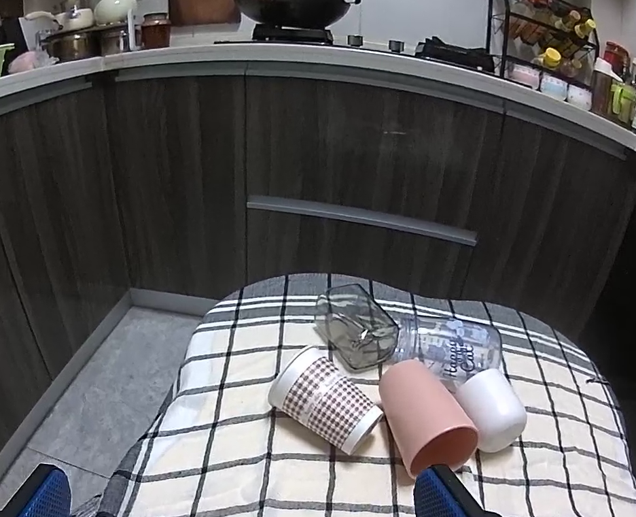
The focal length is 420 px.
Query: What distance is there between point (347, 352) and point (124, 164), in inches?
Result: 34.3 inches
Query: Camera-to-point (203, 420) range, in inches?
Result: 14.7 inches
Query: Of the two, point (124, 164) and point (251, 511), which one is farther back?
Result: point (124, 164)
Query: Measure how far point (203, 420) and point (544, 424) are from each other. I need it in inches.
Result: 15.5 inches
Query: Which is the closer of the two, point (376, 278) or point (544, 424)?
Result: point (544, 424)
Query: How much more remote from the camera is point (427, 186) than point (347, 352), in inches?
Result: 19.6 inches
